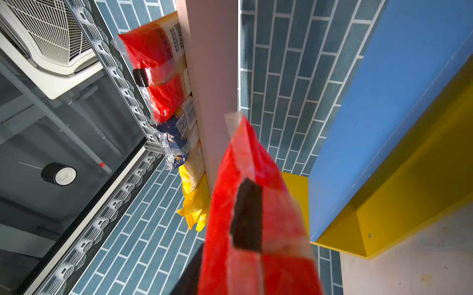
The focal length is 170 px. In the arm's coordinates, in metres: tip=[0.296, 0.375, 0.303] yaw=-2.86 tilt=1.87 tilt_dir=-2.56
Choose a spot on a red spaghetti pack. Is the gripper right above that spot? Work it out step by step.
Red spaghetti pack: pixel (153, 43)
Where the gripper would land: right of the picture
Error right in the picture ≈ 0.120 m, after correcting for the viewing angle (in raw pixels, the point is left of the landing spot)
Error up in the picture ≈ -0.064 m
Picture right, in the arm's axes = (cos(yaw), sin(yaw)) = (cos(-2.86), sin(-2.86)) = (-0.961, -0.278)
Picture up, in the arm's axes = (-sin(yaw), cos(yaw)) = (0.278, -0.961)
Move = error right × picture right + error up × picture up = 0.120 × (-0.961, -0.278) + (-0.064) × (0.278, -0.961) = (-0.133, 0.028) m
Goal = tip + move = (0.296, 0.375) + (-0.133, 0.028) = (0.163, 0.403) m
Length of the move = √((-0.133)² + 0.028²) = 0.136 m
Lined up (within 0.02 m)? 0.136 ≥ 0.02, so no
